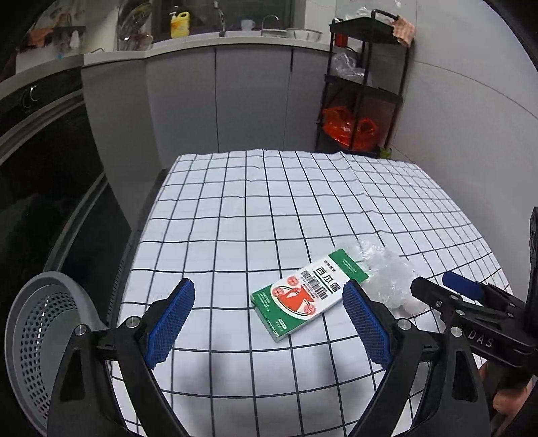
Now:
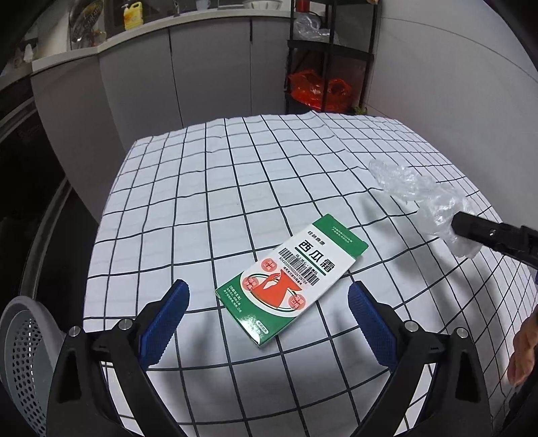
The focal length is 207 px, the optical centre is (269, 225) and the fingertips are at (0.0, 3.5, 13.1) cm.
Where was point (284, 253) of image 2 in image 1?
[304, 274]
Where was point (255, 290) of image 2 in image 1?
[281, 298]
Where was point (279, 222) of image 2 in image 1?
[302, 250]
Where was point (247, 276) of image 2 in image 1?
[276, 287]
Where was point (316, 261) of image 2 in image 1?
[327, 283]
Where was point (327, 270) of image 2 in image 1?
[334, 290]
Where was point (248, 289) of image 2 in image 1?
[276, 296]
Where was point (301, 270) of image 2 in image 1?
[315, 288]
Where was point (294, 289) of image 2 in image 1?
[308, 300]
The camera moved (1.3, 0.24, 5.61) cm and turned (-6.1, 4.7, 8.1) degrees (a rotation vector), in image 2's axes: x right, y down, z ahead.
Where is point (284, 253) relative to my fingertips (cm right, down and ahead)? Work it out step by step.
In image 1: (304, 274)
Lens distortion: small
Corrected for the turn = (304, 274) rotated by (6.1, -4.7, -8.1) degrees = (291, 247)
Shift in x = 291 − 284 = 7 px, too small to triangulate
Estimated depth ≈ 15.6 cm
Right of the camera = (x − centre x) × depth / focal length = (284 − 269) × 15.6 / 207 = 1.1 cm
Down from the camera = (y − centre y) × depth / focal length = (253 − 225) × 15.6 / 207 = 2.1 cm
From the fingertips = (right, down, depth) − fingertips = (1.1, 2.1, 15.6) − (0.0, 3.5, 13.1) = (1.1, -1.4, 2.5) cm
Between the fingers? no
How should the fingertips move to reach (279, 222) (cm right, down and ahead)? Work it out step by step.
In image 1: (302, 250)
Lens distortion: small
Corrected for the turn = (302, 250) rotated by (6.1, -4.7, -8.1) degrees = (286, 224)
Shift in x = 286 − 279 = 7 px, too small to triangulate
Estimated depth ≈ 21.0 cm
Right of the camera = (x − centre x) × depth / focal length = (279 − 269) × 21.0 / 207 = 1.0 cm
Down from the camera = (y − centre y) × depth / focal length = (222 − 225) × 21.0 / 207 = -0.3 cm
From the fingertips = (right, down, depth) − fingertips = (1.0, -0.3, 21.0) − (0.0, 3.5, 13.1) = (1.0, -3.8, 7.9) cm
Between the fingers? no
